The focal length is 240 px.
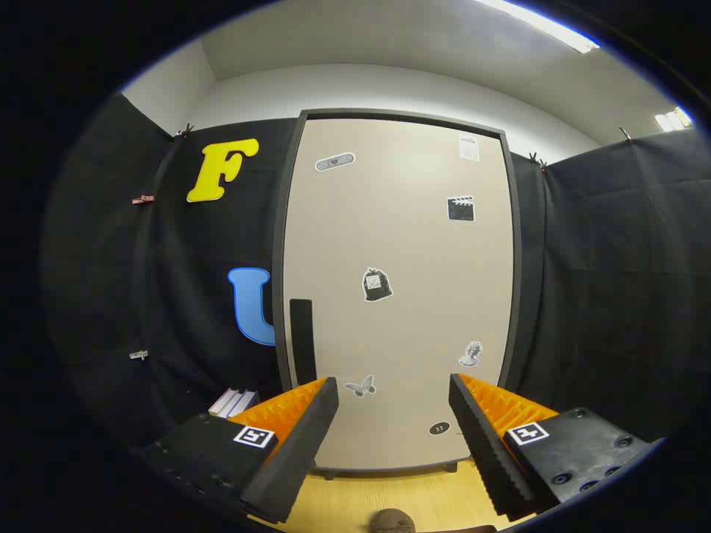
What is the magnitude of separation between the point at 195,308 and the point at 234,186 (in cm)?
54.6

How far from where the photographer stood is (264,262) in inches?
32.14

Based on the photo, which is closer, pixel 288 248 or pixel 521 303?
pixel 288 248

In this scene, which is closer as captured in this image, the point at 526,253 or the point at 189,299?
the point at 189,299

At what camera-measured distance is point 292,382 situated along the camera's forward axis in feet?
1.071

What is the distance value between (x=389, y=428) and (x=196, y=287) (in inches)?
31.94

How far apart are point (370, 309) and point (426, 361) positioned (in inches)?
4.97

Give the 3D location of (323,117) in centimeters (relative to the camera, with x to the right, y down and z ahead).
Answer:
(-7.1, -30.9, 36.0)

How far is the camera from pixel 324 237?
1.118 feet

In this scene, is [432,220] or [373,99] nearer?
[432,220]

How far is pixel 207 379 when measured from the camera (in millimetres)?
717

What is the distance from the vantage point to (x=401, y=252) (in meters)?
0.338

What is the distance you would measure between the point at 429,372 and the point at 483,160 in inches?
16.54

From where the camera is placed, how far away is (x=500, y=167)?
34.3 centimetres

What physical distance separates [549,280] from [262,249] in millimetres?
1286

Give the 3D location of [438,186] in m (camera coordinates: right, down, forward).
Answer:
(0.125, -0.144, 0.343)

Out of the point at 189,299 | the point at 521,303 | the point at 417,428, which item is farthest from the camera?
the point at 521,303

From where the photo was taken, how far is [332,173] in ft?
1.137

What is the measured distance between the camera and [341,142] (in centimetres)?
35.0

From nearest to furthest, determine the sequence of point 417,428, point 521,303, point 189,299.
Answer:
point 417,428 < point 189,299 < point 521,303

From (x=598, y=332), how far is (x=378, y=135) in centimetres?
114.6

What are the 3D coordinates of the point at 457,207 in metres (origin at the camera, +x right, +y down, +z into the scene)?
(0.153, -0.106, 0.341)

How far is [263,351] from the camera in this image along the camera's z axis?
76.2 centimetres
